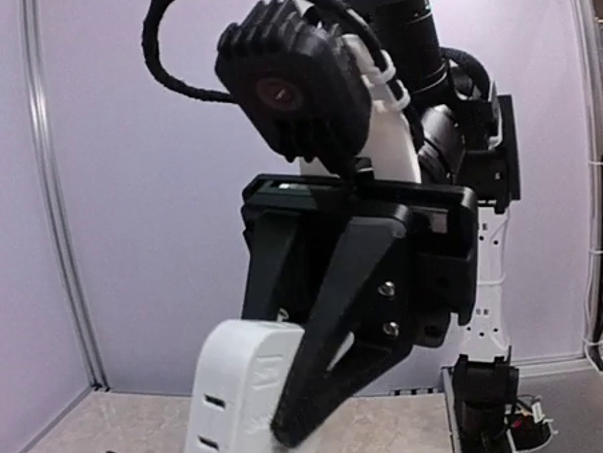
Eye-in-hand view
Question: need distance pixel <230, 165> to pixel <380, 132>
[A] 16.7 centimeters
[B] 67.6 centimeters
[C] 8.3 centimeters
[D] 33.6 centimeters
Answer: B

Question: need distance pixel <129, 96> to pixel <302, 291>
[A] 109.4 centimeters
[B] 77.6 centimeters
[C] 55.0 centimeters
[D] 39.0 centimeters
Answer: B

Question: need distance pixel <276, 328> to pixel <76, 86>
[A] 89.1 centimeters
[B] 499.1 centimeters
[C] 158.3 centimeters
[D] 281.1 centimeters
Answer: A

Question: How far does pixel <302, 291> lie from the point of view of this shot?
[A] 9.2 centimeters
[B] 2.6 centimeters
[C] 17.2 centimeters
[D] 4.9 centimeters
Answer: C

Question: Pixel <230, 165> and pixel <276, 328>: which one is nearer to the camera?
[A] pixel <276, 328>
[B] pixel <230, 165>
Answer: A

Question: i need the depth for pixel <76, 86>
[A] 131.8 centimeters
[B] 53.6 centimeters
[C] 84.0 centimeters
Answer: C

